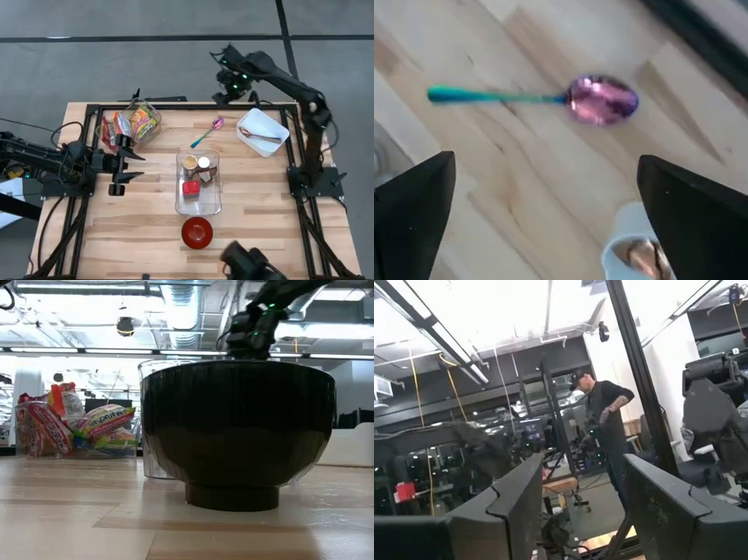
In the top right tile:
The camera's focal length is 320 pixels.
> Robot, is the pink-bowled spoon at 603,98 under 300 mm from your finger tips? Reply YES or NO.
YES
